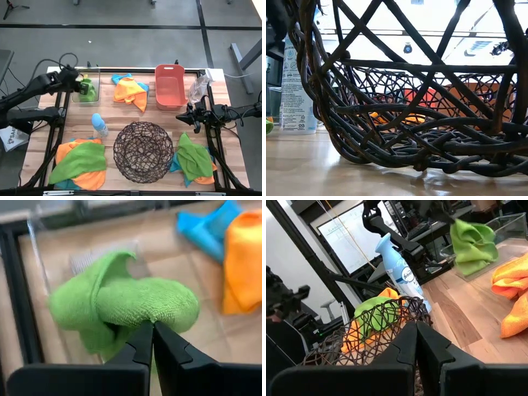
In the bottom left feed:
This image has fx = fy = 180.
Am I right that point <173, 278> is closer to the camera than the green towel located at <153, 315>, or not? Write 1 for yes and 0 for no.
0
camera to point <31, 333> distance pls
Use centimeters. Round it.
25
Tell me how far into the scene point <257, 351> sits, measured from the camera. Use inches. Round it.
11
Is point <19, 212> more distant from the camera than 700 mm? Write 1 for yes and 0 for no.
0
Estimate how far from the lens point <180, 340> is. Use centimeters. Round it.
8
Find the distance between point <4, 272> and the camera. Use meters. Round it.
0.27
